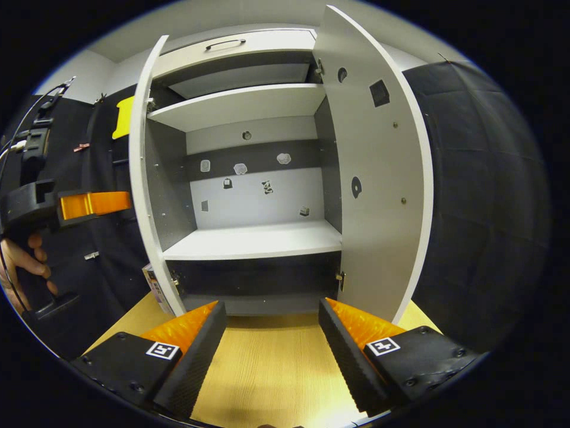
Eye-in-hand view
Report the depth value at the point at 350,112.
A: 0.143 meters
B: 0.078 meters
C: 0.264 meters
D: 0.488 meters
C
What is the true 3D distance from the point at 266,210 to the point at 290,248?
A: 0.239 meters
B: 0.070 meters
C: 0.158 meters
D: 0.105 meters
A
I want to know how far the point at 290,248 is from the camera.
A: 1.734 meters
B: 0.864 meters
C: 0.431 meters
C
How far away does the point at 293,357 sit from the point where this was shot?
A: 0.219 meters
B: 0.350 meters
B
